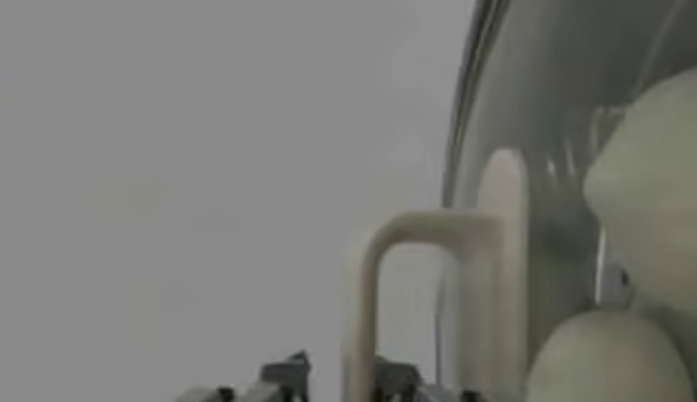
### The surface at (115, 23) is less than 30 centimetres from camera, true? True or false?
False.

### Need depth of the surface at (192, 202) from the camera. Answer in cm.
Maybe 51.7 centimetres.

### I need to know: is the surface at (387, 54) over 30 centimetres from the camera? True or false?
True.

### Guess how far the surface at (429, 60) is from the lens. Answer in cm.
I'd estimate 54.4 centimetres.

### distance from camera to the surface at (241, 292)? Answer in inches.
The camera is 20.0 inches from the surface at (241, 292).

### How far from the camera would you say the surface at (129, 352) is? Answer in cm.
Approximately 49.2 centimetres.

